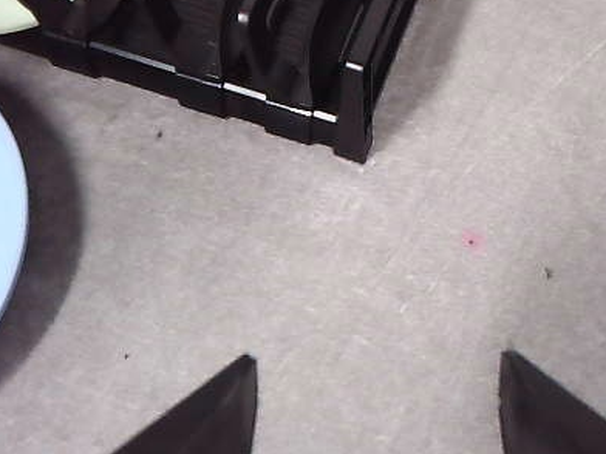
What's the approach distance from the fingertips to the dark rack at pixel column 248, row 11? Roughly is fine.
Approx. 7 inches.

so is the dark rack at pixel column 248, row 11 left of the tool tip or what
Yes

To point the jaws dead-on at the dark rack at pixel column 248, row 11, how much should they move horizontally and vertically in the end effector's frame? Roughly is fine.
Left by 2 inches and up by 2 inches.

